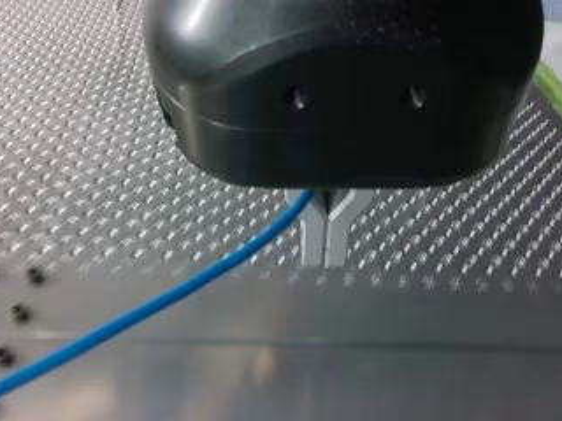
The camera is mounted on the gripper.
Estimate depth: point (120, 246). In mm, please. No need to be exact. Just the number.
=> 372
I need to know: is point (130, 278) over 530 mm from the camera?
=> No
Tell me: point (531, 285) or point (209, 342), which is nearer the camera?
=> point (209, 342)
Is point (482, 176) or is point (343, 334) the farther one from the camera?
=> point (482, 176)
In the actual world, point (120, 246) is how far from point (130, 278), in mm? No need to be exact. Just the number.
=> 31
